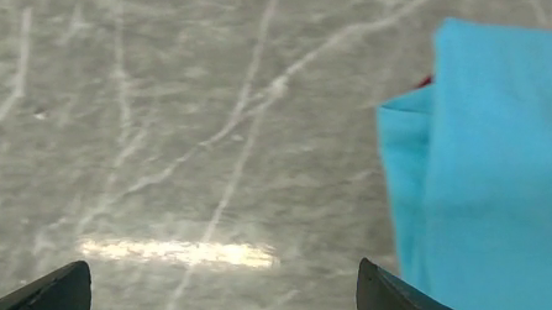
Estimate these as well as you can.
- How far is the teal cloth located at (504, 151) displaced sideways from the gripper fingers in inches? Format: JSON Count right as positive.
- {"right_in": 5.5}
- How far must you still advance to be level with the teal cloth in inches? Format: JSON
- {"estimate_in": 3.9}
